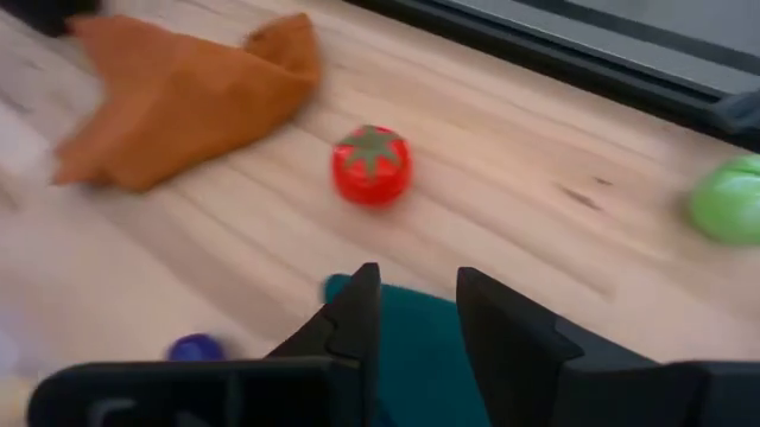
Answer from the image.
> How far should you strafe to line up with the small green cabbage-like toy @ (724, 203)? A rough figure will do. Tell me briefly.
Should be 0.19 metres right.
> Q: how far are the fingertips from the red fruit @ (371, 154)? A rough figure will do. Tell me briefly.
Close to 0.14 metres.
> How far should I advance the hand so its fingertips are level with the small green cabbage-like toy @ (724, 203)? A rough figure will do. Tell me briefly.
Close to 0.11 metres.
